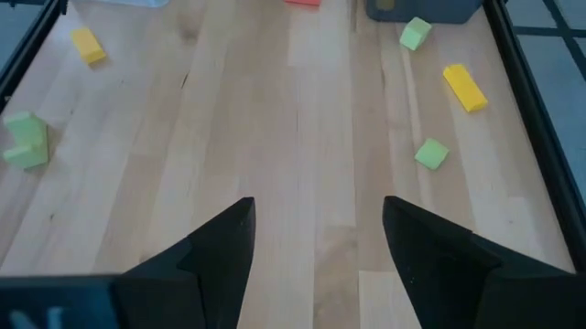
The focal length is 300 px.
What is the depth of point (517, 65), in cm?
44.0
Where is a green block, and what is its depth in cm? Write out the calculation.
Location: (432, 153)
Edges: (424, 165), (439, 142)
Span in the image = √((439 - 424)² + (165 - 142)²) = 27 px
Actual span ≈ 3.5 cm
Depth = focal length · actual span / span in the image = 300 · 3.5 / 27 = 38.9 cm
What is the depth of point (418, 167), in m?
0.379
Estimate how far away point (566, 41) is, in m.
1.534
